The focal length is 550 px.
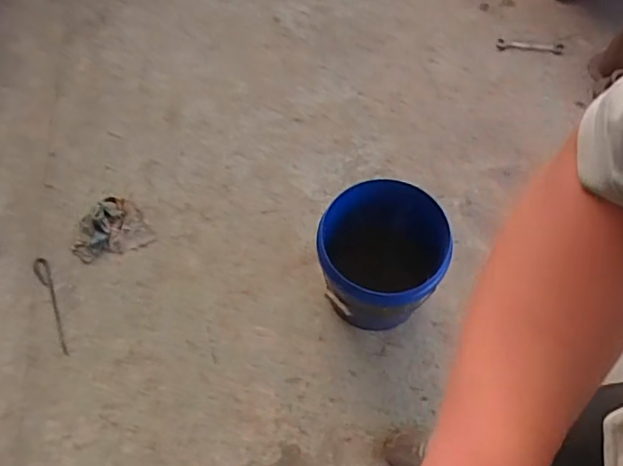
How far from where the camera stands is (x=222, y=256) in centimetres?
147.4

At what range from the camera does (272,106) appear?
1.625 metres

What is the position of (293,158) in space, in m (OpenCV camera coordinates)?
(-0.051, -0.211, 1.561)

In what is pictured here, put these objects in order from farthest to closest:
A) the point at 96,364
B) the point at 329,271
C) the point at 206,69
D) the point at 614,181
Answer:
the point at 206,69
the point at 96,364
the point at 329,271
the point at 614,181

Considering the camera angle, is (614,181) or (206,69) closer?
(614,181)

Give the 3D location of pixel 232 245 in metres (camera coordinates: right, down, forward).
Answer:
(-0.214, 0.034, 1.482)

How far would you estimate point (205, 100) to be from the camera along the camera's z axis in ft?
5.427

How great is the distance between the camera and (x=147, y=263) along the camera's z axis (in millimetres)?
1475

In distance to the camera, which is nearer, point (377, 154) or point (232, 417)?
point (232, 417)

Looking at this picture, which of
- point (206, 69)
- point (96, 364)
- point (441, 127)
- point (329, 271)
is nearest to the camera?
point (329, 271)

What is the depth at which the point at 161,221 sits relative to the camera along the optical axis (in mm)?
1527

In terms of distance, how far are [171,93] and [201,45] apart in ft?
0.610

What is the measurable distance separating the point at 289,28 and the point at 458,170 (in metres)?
0.697

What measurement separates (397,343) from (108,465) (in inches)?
28.38

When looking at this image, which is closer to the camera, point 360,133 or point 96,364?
point 96,364

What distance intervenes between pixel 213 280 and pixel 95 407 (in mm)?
410

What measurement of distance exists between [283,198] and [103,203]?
1.651ft

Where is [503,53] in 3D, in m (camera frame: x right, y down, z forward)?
(0.527, -0.492, 1.507)

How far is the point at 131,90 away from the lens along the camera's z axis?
5.638 ft

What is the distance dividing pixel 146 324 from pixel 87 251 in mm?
276

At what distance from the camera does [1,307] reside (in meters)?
1.442

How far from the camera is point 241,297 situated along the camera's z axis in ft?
4.639

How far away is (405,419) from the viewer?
1238 mm
